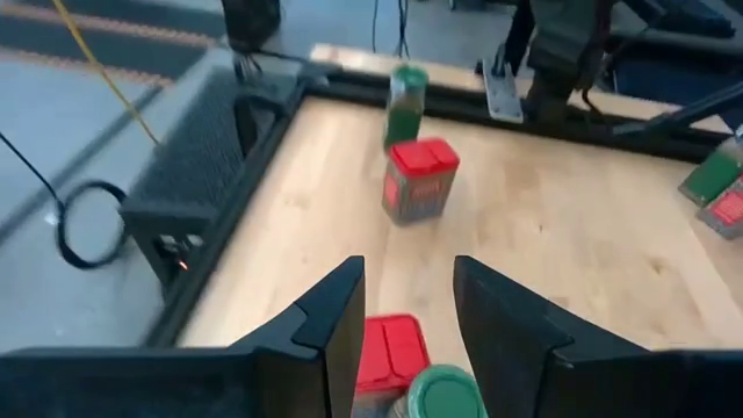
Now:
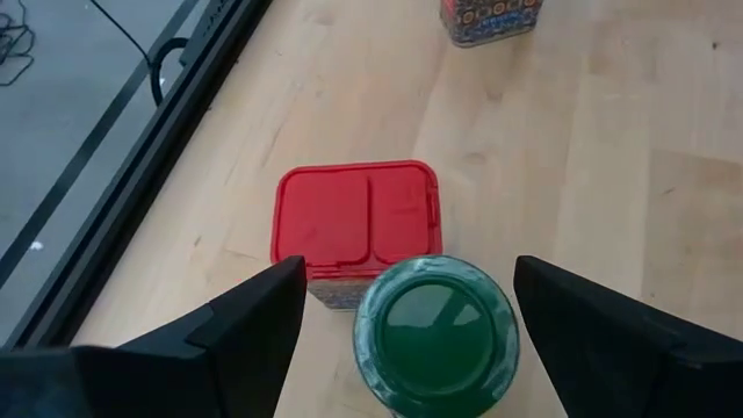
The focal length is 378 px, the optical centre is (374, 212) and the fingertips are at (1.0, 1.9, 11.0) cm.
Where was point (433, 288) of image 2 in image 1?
[444, 384]
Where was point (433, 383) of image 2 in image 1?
out of view
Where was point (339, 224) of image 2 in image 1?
[370, 356]
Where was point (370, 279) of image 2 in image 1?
[393, 389]
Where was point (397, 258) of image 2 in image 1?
[409, 373]
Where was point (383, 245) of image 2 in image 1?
[399, 366]
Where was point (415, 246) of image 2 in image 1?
[417, 365]
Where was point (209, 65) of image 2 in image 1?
[222, 240]
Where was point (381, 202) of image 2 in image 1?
[392, 340]
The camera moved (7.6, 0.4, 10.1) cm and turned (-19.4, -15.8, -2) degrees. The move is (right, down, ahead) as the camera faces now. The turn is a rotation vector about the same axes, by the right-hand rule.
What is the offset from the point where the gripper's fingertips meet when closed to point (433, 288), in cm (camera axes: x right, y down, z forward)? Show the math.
In image 1: (444, 384)
Lens distortion: small
Without the rotation = (444, 384) rotated by (19.4, 15.8, 2) degrees = (545, 257)
Disparity in x = 545 - 433 = 112 px
Pixels from centre = 545 - 374 = 171 px
Depth = (focal length × move right - pixels from centre × move ahead) / disparity = (378 × 7.6 - 171 × 10.1) / 112 = (2872.8 - 1727.1) / 112 = 1145.7 / 112 = 10.2 cm
Right of the camera = (x - centre x) × depth / focal length = (433 - 374) × 10.2 / 378 = 1.6 cm
Down from the camera = (y - centre y) × depth / focal length = (288 - 212) × 10.2 / 378 = 2.1 cm
From the fingertips = (right, down, depth) - fingertips = (1.6, 2.1, 10.2) - (1.0, 1.9, 11.0) = (0.6, 0.2, -0.8) cm
Would closing now pinch that exact spot? yes
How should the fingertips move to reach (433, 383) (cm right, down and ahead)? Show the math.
In image 1: out of view, so can't triangulate
Depth ≈ 9.4 cm
Right of the camera = (x - centre x) × depth / focal length = (433 - 374) × 9.4 / 378 = 1.5 cm
Down from the camera = (y - centre y) × depth / focal length = (383 - 212) × 9.4 / 378 = 4.3 cm
From the fingertips = (right, down, depth) - fingertips = (1.5, 4.3, 9.4) - (1.0, 1.9, 11.0) = (0.5, 2.4, -1.6) cm
Would closing now pinch that exact spot? maybe
